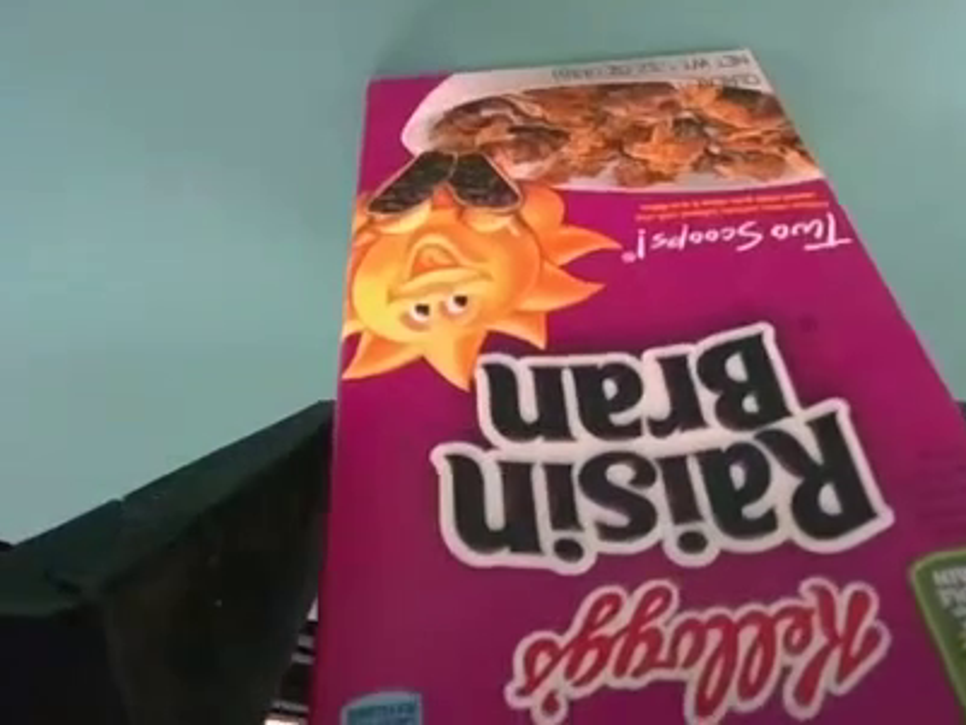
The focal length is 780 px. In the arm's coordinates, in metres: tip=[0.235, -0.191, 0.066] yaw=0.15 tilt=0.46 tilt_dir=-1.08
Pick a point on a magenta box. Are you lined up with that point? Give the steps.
Magenta box: pixel (668, 458)
Going straight down, the gripper lands at: (569, 158)
Gap right in the picture ≈ -0.004 m
Gap up in the picture ≈ 0.023 m (measured in the arm's xy plane; from this camera angle, the point appears below the landing spot)
Picture right, in the arm's axes = (cos(yaw), sin(yaw)) = (cos(0.15), sin(0.15)) = (0.989, 0.149)
Picture up, in the arm's axes = (-sin(yaw), cos(yaw)) = (-0.149, 0.989)
Move = gap right · picture right + gap up · picture up = -0.004 · (0.989, 0.149) + 0.023 · (-0.149, 0.989) = (-0.007, 0.022) m
New position = tip + move = (0.235, -0.191) + (-0.007, 0.022) = (0.228, -0.169) m
Distance to move = √((-0.007)² + 0.022²) = 0.023 m
Lined up (within 0.02 m)? 0.023 ≥ 0.02, so no
